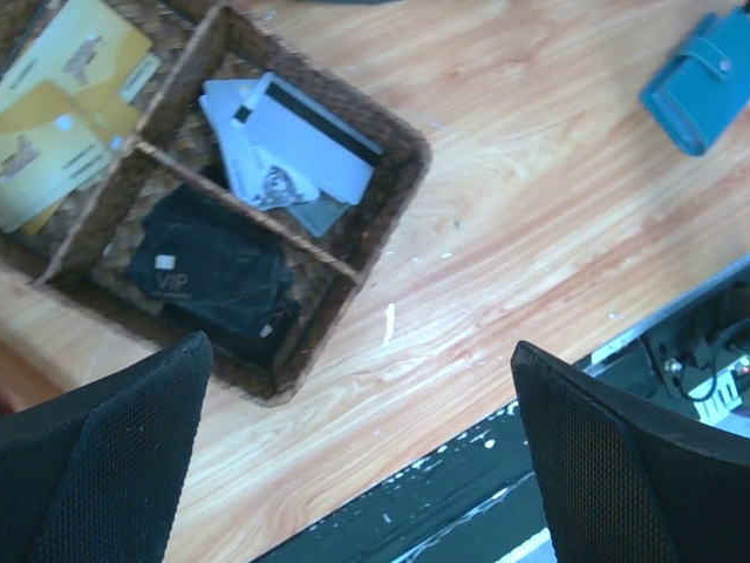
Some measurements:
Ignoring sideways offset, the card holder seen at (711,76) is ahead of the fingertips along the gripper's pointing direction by 0.322 meters.
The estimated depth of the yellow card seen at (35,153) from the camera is 0.324 meters.
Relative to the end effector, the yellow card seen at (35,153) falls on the left.
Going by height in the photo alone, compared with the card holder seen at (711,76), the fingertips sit lower.
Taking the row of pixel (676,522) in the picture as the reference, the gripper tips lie above it.
